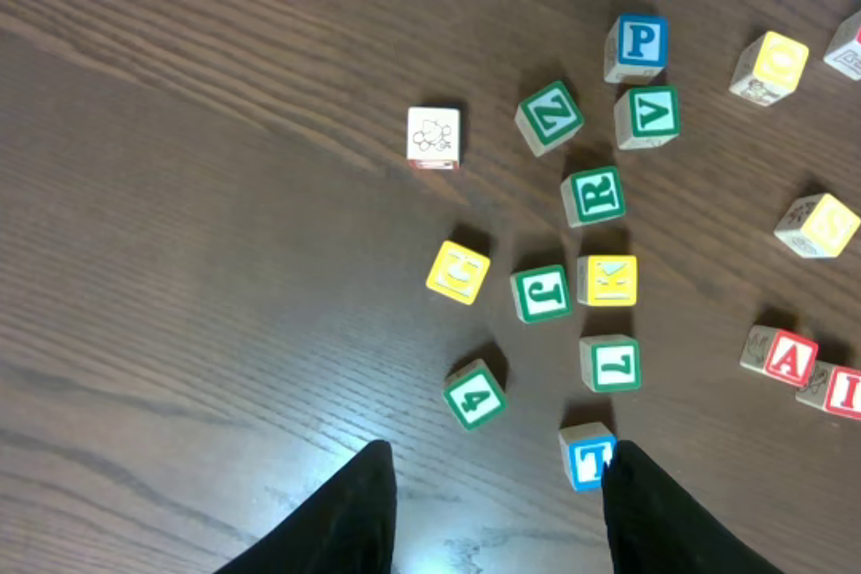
Prompt: How far is it, along the gripper's heading, from the fingertips to the red-edged block near [791, 351]?
Response: 0.202 meters

Prompt: Gripper needs to go left or right to reach the red-edged block near [791, 351]?
Response: right

Prompt: How far forward of the tool tip is the yellow block near [455, 276], along the tool axis?
Response: 0.208 meters

Prompt: lateral offset of the yellow block near [455, 276] from the gripper fingers?
Response: 0.024 meters to the left

